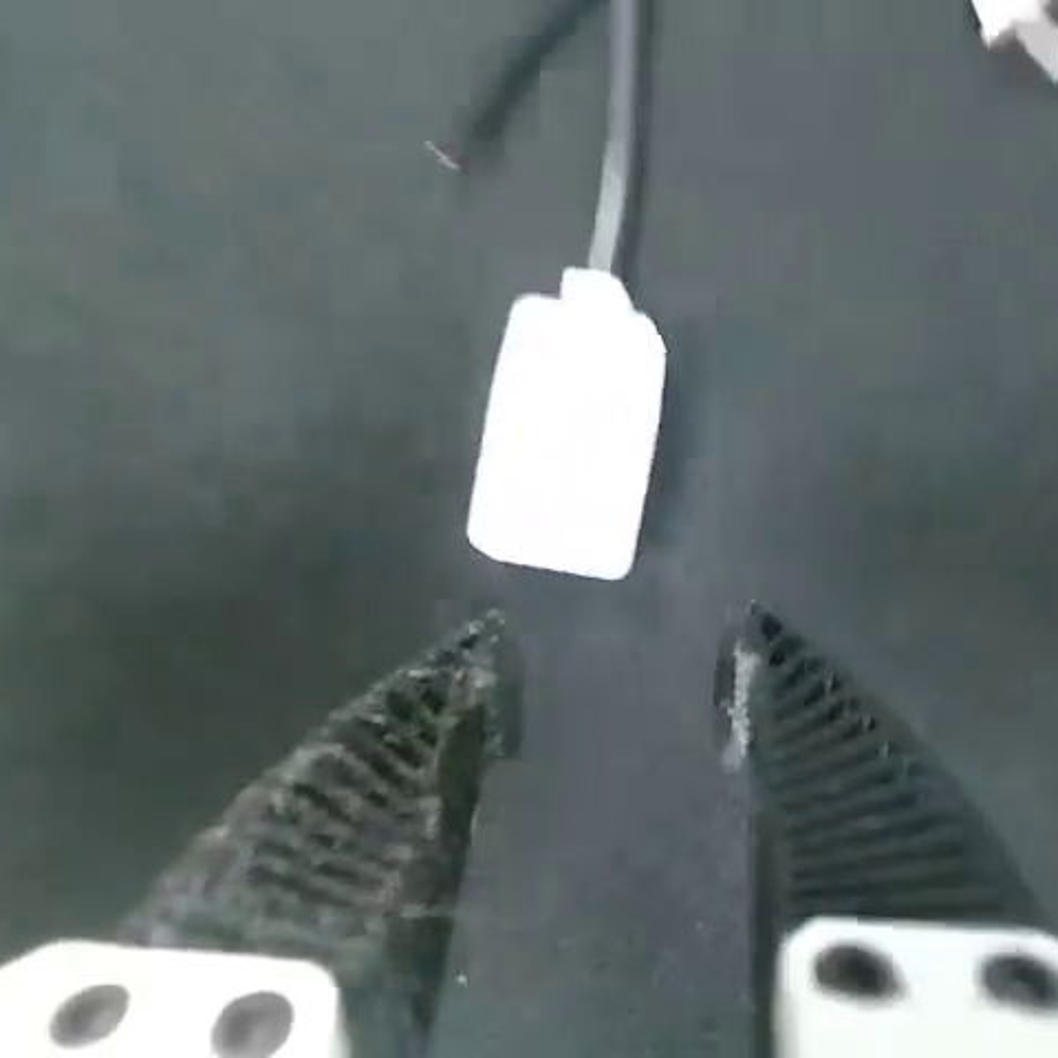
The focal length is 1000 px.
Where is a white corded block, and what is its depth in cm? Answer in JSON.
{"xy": [578, 375], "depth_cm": 18.8}
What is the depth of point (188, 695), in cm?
21.2
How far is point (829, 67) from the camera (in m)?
0.20
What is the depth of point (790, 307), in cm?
20.8
